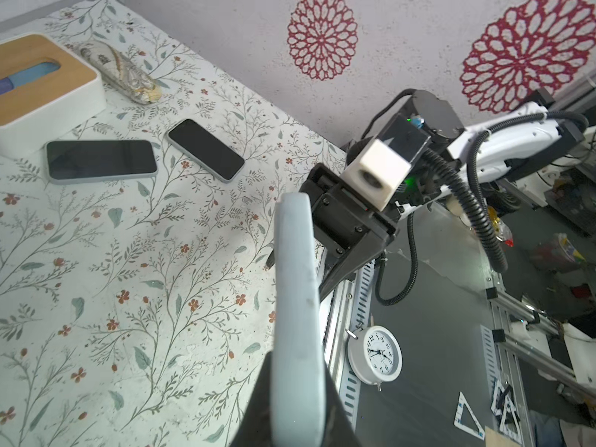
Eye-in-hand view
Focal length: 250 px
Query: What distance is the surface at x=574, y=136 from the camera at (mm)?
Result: 342 mm.
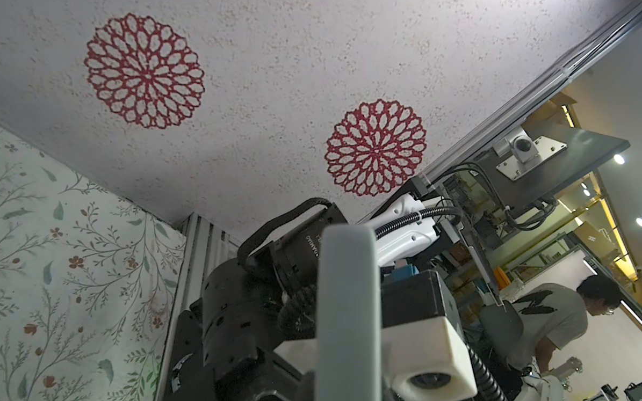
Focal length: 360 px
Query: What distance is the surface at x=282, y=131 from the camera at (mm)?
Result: 660 mm.
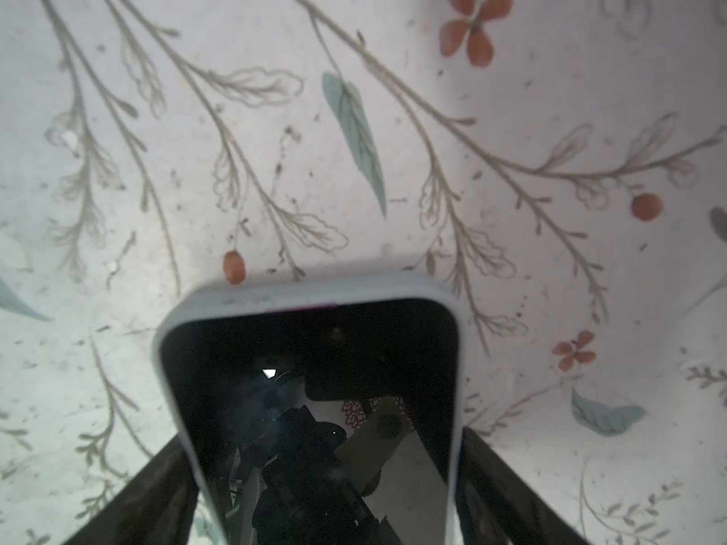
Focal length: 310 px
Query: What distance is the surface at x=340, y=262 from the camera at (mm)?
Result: 72 mm.
